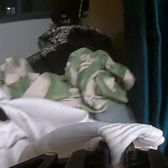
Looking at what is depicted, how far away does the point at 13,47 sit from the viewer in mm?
1441

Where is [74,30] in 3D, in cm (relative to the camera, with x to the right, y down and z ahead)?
(-2.8, -13.1, 42.8)

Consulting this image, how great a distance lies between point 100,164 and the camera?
86mm

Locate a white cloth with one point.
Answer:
[34, 123]

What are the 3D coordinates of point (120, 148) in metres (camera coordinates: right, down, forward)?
(0.020, 0.036, 0.095)

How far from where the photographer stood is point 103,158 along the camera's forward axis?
3.48 inches

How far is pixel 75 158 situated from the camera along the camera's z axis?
82 millimetres

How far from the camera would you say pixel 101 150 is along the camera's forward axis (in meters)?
0.093

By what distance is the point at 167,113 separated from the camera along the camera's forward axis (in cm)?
34.6

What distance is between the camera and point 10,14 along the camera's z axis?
136.1cm

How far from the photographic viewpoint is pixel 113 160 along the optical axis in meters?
0.093
